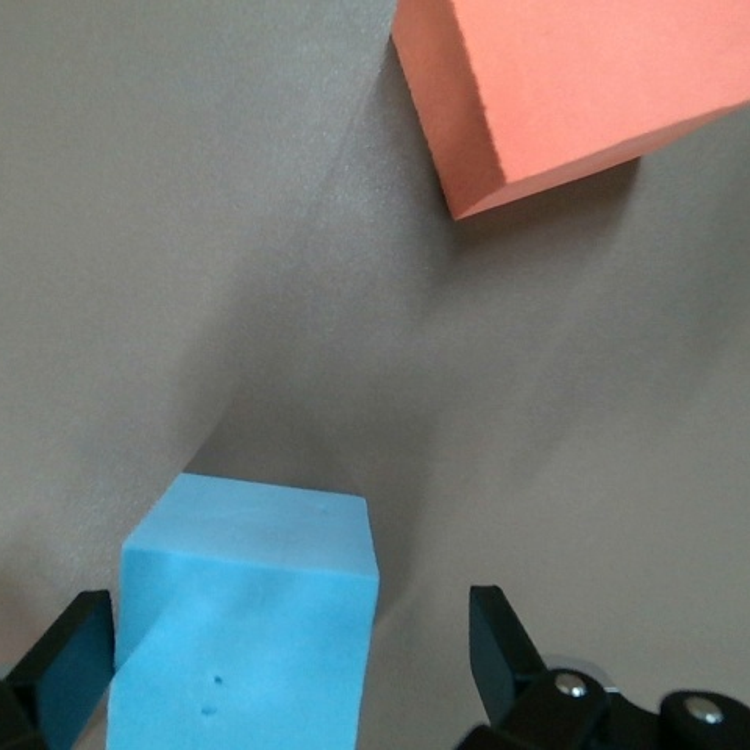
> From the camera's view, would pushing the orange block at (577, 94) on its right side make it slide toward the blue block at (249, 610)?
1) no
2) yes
2
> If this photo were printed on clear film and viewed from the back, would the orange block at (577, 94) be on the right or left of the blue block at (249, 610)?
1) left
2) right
1
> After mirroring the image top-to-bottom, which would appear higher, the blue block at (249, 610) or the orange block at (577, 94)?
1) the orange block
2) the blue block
2
